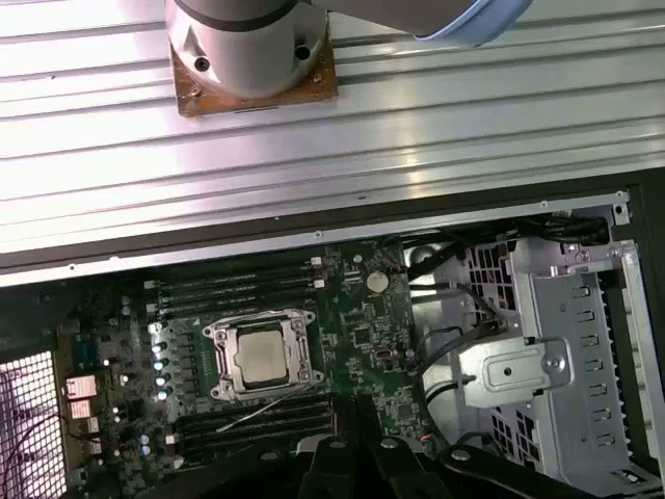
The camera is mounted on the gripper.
the cpu seen at x=259, y=356 distance from viewpoint (centimeters): 37
farther object (the spot at x=371, y=378 | the spot at x=302, y=35): spot at x=371, y=378
distance the spot at x=371, y=378 to the cpu seen at x=259, y=356 (centimeters): 10
sensor-to-spot at x=401, y=344 distance (centimeters): 38
the spot at x=383, y=279 / the spot at x=401, y=344 distance (centimeters): 6
lens-to-spot at x=210, y=137 distance (centimeters): 32
the spot at x=383, y=279 distance to camera (centimeters): 39
the spot at x=57, y=55 depth estimate (centimeters): 32
